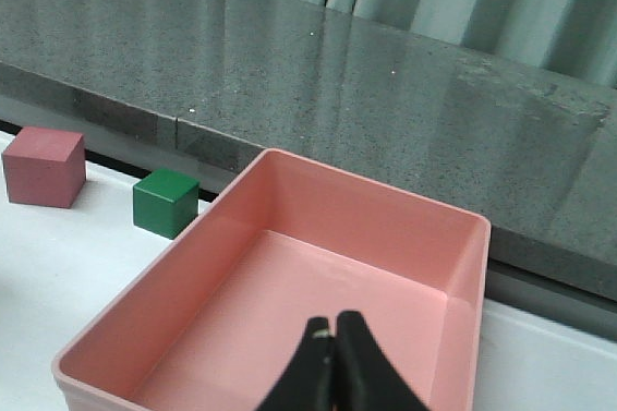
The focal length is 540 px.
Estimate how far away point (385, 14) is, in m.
1.12
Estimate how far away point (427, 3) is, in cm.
110.7
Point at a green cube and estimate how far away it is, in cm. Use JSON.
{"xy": [166, 196], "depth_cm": 54.5}
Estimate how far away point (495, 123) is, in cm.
77.4
